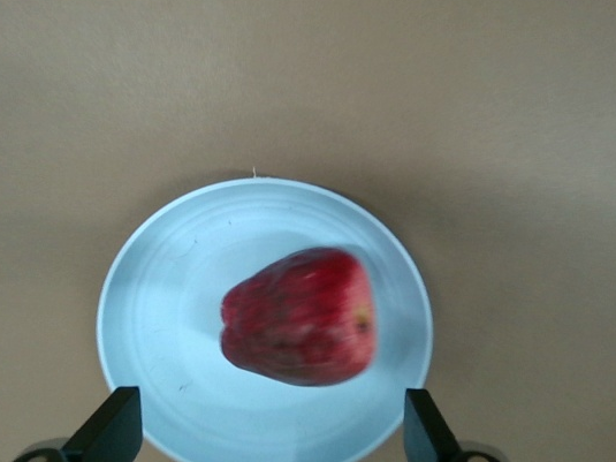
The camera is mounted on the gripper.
Can you see whether the point at 215,152 or the point at 319,312 is farther from the camera? the point at 215,152
From where this photo was taken, how far away is the point at 264,360 in cm? 21.5 cm
What's the z-distance of the point at 480,76 from the camera in cm? 25.7 cm
Where along the depth axis is the point at 189,345, counting from the camera in cm? 28.2 cm
Roughly how far is the point at 264,360 from the point at 185,402 in the actual scene in cm? 10.7 cm
Let me check the distance from the point at 480,76 to the point at 189,345. In cm, please. 23.8 cm
how far between the point at 319,312 and the point at 215,152
In cm, please. 11.8 cm
Depth estimate for the point at 488,70, please. In cm, please. 25.7 cm
